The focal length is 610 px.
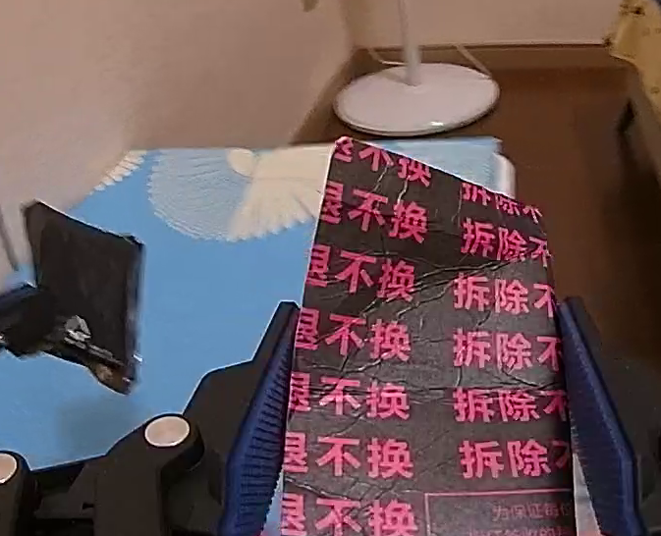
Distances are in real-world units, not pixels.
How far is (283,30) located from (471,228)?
3.874 ft

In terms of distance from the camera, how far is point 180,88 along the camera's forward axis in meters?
0.845

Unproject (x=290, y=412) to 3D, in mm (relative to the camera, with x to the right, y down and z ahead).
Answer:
(-7, 23, 93)

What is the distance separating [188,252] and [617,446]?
0.519 metres

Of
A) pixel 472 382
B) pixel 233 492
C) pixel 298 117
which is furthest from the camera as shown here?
pixel 298 117

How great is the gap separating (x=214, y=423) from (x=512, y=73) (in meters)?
1.600

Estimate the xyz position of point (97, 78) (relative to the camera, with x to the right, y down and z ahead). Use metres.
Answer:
(-0.288, -0.216, 0.666)

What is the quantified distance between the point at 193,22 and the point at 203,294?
0.536m

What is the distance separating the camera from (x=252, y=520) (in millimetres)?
81

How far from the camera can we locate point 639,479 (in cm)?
6.6

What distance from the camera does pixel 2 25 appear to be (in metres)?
0.505

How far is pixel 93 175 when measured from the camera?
68.1 cm

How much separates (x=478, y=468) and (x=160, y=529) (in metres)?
0.049

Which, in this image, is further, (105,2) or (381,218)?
(105,2)

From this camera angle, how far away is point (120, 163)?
2.346 ft

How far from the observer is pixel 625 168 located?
1.111 m

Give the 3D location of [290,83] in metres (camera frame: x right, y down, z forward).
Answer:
(-0.091, -0.384, 1.234)

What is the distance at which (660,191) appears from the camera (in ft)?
3.379

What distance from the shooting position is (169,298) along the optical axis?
51.0 cm

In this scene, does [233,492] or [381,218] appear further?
[381,218]

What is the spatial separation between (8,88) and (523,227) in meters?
0.578

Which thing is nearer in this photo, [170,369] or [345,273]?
[345,273]

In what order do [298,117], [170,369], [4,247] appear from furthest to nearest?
1. [298,117]
2. [4,247]
3. [170,369]
